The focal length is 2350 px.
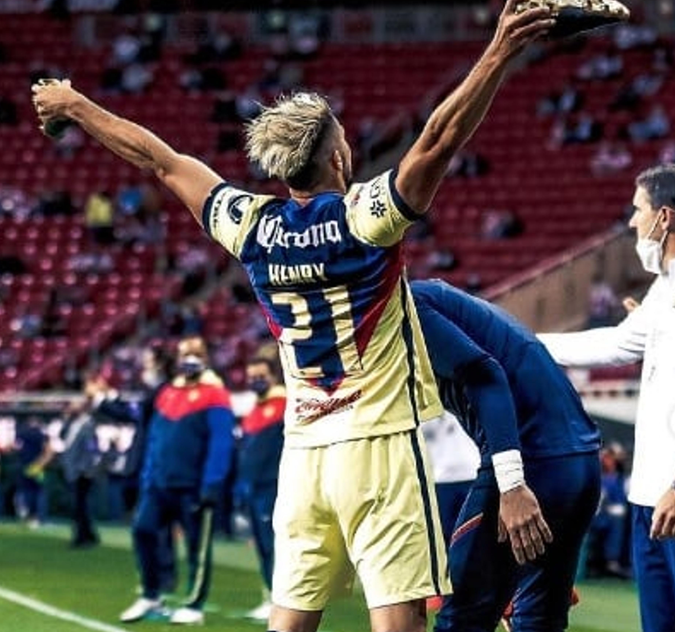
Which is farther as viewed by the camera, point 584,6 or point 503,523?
point 503,523

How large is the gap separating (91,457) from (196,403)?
8872 millimetres

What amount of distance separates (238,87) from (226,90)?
0.63ft

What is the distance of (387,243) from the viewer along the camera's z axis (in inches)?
249

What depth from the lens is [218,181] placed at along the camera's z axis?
6.82 m

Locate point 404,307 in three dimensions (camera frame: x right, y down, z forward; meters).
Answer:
(0.19, -0.02, 6.56)

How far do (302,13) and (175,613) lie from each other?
25799mm

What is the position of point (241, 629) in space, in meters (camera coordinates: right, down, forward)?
(-0.57, 1.85, 13.86)

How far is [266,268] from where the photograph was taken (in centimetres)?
661

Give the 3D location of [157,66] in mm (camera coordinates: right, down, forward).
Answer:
(-2951, -4107, 38562)

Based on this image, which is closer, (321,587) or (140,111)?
(321,587)

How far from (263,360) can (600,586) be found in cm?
391

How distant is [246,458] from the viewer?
51.3ft

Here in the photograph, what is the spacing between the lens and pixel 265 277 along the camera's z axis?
6.63 metres

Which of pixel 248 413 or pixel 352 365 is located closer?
pixel 352 365

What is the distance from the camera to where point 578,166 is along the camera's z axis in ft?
112

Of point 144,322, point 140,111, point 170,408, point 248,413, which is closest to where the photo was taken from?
point 170,408

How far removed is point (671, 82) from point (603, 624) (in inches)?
860

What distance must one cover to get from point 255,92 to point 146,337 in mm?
7478

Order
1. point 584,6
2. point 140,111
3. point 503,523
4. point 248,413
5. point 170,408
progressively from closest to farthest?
point 584,6 < point 503,523 < point 170,408 < point 248,413 < point 140,111

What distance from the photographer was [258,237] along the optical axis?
6.62 m

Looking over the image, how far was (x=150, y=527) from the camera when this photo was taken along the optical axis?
48.0 ft

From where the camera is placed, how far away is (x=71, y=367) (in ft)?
101
